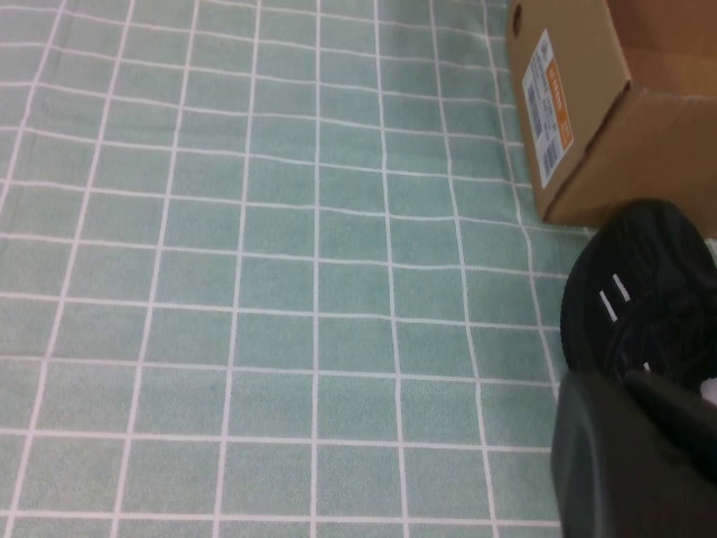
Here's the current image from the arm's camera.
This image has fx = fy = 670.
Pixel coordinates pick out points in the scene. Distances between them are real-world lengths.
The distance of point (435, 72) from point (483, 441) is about 30.1 centimeters.
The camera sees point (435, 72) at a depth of 54.0 centimeters.
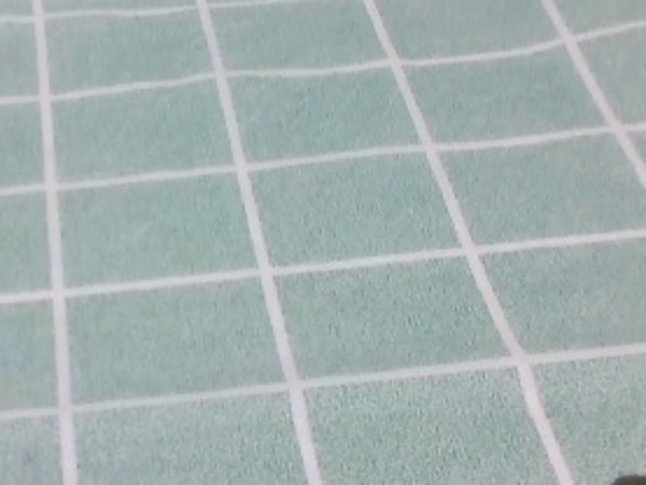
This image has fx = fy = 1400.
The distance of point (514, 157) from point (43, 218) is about 11.7 centimeters.
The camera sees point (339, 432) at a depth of 28.5 centimeters.
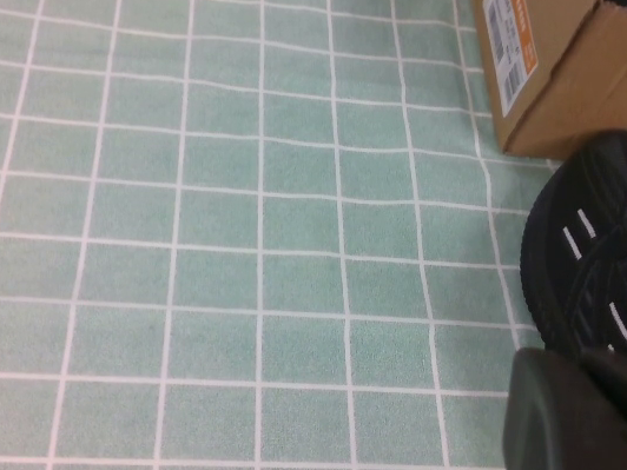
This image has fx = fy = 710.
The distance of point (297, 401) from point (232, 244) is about 9.7 centimeters.
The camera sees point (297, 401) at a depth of 35.9 centimeters.
